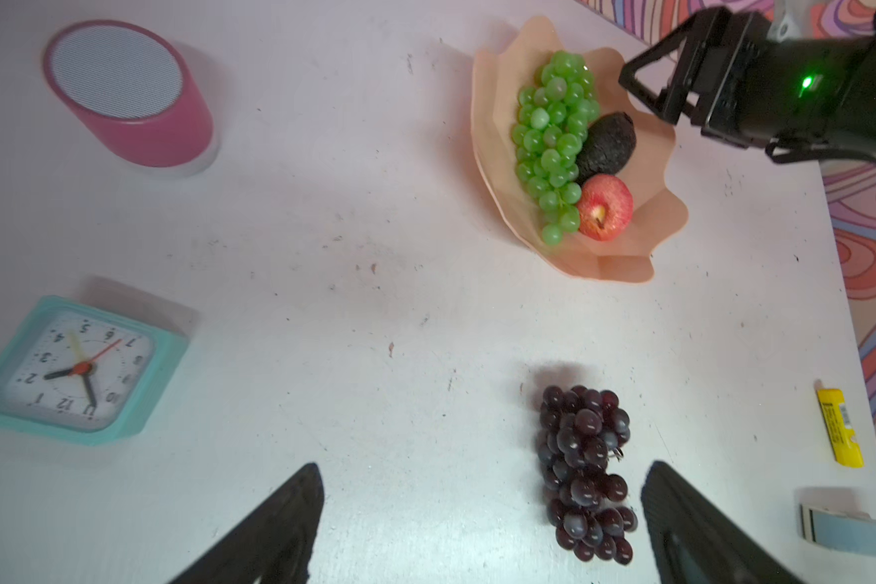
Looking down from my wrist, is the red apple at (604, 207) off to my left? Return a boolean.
false
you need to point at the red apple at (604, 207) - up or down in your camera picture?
up
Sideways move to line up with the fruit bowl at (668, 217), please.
0.203 meters to the right
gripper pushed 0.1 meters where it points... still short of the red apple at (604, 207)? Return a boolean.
true
